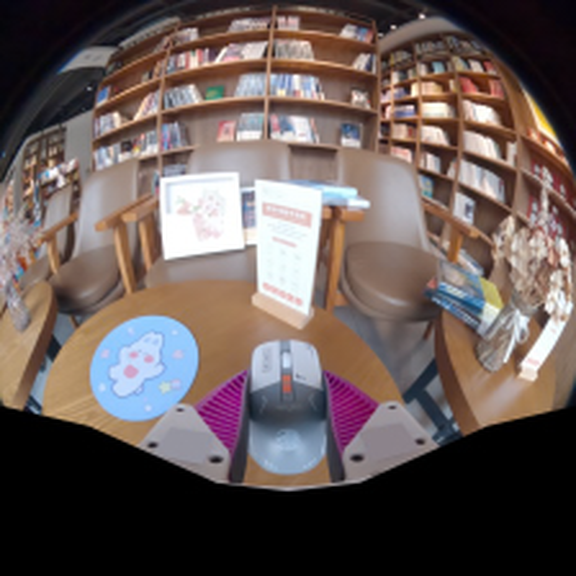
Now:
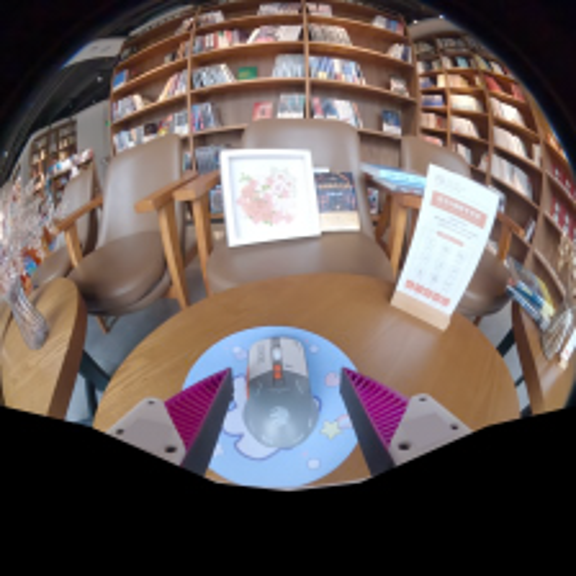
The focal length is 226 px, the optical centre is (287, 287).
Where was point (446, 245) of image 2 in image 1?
[282, 248]
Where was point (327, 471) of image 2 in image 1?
[154, 416]
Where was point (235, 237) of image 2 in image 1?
[170, 251]
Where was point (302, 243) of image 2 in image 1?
[225, 255]
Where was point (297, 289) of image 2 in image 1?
[183, 291]
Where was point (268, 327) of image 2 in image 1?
[153, 316]
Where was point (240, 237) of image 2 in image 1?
[174, 251]
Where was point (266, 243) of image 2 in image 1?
[196, 256]
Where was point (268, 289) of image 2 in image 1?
[164, 291]
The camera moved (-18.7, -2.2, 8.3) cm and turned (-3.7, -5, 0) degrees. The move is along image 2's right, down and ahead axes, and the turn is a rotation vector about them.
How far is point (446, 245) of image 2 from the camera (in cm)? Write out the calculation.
Match in image 1: (282, 248)
Lens distortion: too large to triangulate
Depth by eye: about 23.7 cm
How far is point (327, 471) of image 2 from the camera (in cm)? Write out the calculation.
Match in image 1: (154, 416)
Lens distortion: too large to triangulate
Depth by eye: about 15.2 cm
